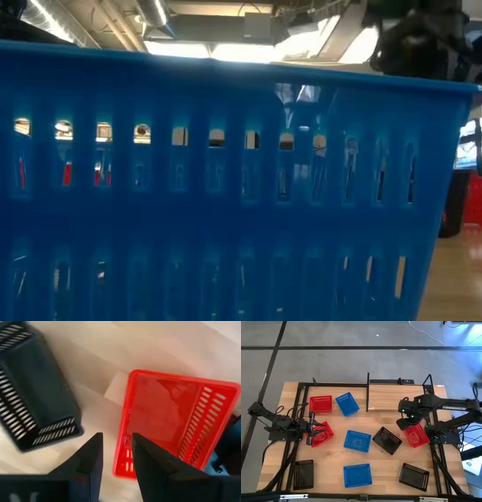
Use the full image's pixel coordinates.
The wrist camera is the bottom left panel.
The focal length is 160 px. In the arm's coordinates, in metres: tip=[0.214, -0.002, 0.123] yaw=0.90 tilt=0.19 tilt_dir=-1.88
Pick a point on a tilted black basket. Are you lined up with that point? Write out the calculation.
Tilted black basket: at (18, 386)
Going straight down, the gripper lands at: (127, 387)
Error right in the image: about -0.163 m
Error up in the image: about -0.007 m
Image right, in the arm's axes = (cos(yaw), sin(yaw)) = (cos(0.90), sin(0.90)) = (0.622, 0.783)
Image up, in the arm's axes = (-sin(yaw), cos(yaw)) = (-0.783, 0.622)
Move = error right * image right + error up * image up = -0.163 * (0.622, 0.783) + (-0.007) * (-0.783, 0.622) = (-0.096, -0.132) m
Target = tip + move = (0.214, -0.002) + (-0.096, -0.132) = (0.118, -0.134) m
Distance to move = sqrt((-0.096)^2 + (-0.132)^2) = 0.163 m
Lined up (within 0.02 m)? 0.163 >= 0.02, so no
